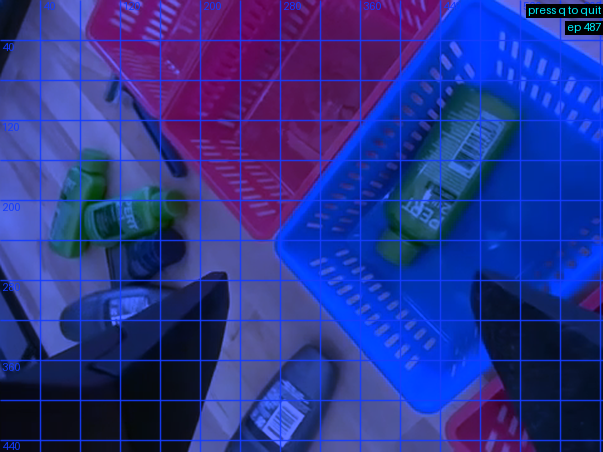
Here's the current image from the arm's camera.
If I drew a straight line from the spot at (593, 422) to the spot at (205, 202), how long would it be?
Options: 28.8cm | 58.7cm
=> 28.8cm
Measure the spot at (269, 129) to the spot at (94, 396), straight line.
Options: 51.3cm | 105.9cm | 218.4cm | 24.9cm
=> 24.9cm
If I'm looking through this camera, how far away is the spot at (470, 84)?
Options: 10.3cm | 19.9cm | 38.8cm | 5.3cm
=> 19.9cm
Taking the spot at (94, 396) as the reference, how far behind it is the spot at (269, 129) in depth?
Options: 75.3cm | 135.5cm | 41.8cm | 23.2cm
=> 23.2cm
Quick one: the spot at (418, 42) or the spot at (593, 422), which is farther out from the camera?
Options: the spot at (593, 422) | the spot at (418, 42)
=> the spot at (418, 42)
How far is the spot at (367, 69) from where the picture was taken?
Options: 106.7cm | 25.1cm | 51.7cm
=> 25.1cm
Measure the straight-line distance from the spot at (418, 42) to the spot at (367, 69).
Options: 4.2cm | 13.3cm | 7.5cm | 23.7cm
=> 7.5cm
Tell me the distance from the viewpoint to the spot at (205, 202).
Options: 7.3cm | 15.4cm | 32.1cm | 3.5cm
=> 32.1cm
